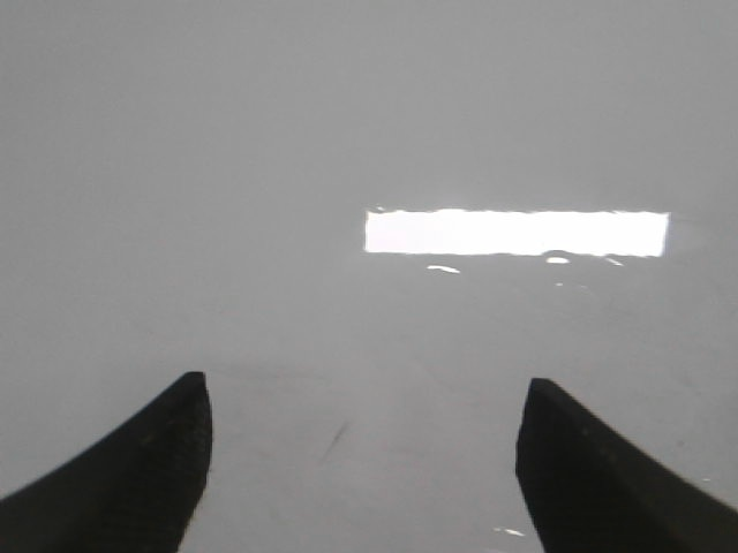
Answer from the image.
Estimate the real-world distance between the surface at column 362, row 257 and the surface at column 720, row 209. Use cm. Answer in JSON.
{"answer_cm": 15}

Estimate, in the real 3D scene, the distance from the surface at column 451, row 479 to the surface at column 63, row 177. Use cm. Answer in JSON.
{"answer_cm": 19}

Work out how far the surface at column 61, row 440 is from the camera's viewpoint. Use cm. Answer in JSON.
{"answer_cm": 21}

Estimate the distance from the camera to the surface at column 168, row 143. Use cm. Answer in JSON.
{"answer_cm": 23}

